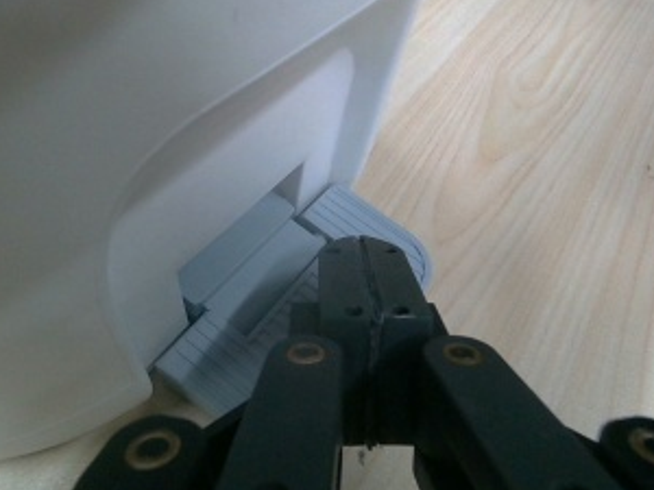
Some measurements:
<question>Need depth of the grey pedal seen at (253, 336) from the camera. (Unit: cm) Number only.</question>
<answer>9.8</answer>
<question>In this photo, does the point at (308, 275) lie less than 5cm from the point the shot was taken from? (Y/N)</question>
<answer>N.</answer>
<question>Give the range difference of the point at (447, 177) relative to the point at (310, 262). (Unit: cm) Number only.</question>
<answer>5.2</answer>
<question>Please determine whether the point at (604, 240) is closer to the camera than the point at (430, 51). (Y/N)</question>
<answer>Y.</answer>
<question>What's the camera depth reading for the point at (402, 118), in cm? Number only.</question>
<answer>17.8</answer>
